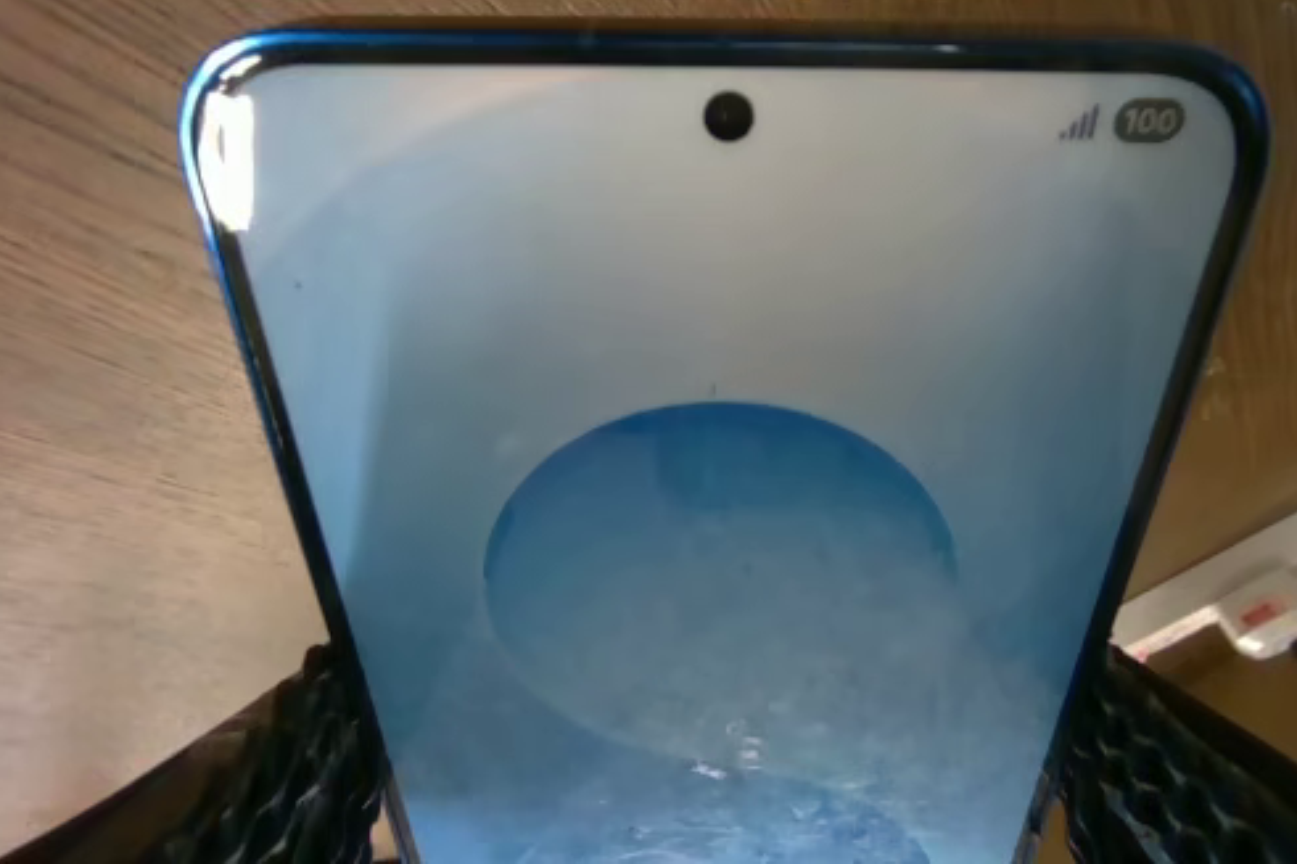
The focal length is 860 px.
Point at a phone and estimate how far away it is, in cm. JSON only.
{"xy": [722, 310], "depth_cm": 6.7}
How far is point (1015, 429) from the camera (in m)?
0.073
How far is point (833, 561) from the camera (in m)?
0.080
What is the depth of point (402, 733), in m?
0.091
